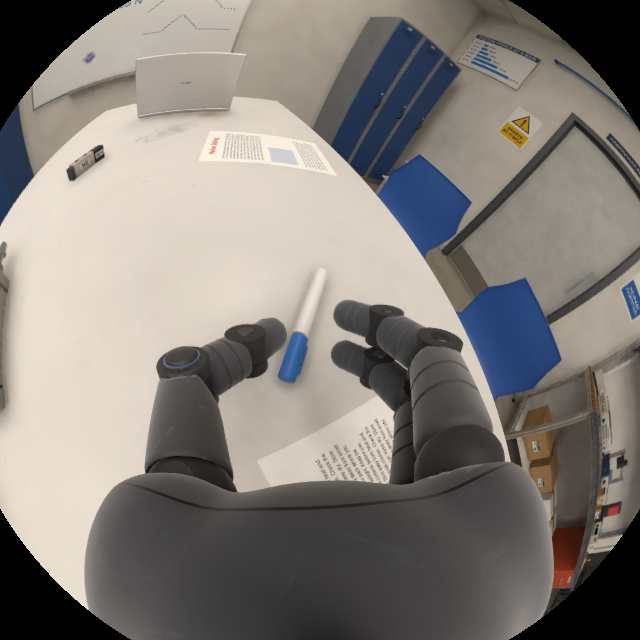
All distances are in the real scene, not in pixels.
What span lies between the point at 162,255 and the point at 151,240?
34 millimetres

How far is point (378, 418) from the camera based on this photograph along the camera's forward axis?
0.696 feet

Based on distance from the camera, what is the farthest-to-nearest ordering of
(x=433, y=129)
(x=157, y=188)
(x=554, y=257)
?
1. (x=433, y=129)
2. (x=554, y=257)
3. (x=157, y=188)

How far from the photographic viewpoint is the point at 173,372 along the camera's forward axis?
0.253 ft

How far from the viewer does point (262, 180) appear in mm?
328

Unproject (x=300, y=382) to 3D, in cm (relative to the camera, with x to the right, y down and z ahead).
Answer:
(-1.8, 5.8, 20.2)

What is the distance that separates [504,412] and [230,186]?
2329 mm

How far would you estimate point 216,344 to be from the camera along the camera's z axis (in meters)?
0.103

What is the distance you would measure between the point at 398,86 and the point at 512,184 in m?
1.309

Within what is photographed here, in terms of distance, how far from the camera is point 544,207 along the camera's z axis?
1023 mm

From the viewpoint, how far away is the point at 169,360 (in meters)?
0.080

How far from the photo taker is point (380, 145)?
173.5 cm

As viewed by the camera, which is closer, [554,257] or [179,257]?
[179,257]

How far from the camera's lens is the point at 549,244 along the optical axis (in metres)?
1.089

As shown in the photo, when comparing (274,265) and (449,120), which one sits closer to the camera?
(274,265)

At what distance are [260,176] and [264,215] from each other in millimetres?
120

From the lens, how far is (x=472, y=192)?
1559 mm

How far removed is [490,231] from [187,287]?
2369mm

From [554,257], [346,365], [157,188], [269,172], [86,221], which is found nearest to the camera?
[346,365]

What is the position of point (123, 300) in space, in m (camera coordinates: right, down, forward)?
(-0.200, -0.020, 0.166)

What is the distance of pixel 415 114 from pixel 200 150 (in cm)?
232.1

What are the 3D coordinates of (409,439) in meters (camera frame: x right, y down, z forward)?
(0.036, 0.048, 0.076)

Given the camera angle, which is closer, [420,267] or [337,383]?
[337,383]
